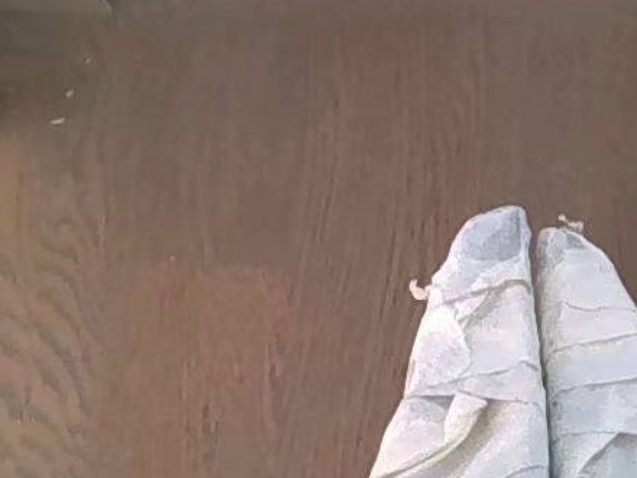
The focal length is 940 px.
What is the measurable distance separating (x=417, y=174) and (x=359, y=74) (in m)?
0.091

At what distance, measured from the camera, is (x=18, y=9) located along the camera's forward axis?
0.772 metres

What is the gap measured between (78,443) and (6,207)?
0.608 ft

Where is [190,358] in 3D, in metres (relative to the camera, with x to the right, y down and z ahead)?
(-0.090, 0.086, 0.690)

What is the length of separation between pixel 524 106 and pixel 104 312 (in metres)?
0.344

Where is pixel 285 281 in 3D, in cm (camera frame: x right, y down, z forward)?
(-2.2, 3.2, 69.4)

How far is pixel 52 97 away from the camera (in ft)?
2.467

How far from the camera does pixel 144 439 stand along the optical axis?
68.0cm

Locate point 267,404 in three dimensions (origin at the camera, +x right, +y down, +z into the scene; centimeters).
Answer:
(-3.5, 11.8, 67.4)

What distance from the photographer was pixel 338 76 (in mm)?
727

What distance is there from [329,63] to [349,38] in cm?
2.5

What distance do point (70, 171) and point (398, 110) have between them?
0.250 m

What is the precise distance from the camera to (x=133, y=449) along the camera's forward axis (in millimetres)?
679

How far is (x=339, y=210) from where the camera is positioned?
2.302 feet

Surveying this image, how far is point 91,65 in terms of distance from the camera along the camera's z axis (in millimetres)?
754

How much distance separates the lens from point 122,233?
2.359 feet

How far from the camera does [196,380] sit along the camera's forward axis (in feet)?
2.247

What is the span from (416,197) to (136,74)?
235 millimetres
